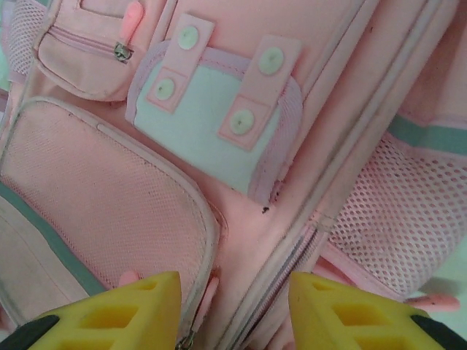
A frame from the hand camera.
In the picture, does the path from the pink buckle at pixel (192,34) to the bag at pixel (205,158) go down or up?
down
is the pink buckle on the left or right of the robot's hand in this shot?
left
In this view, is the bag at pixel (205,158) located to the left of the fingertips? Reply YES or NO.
YES
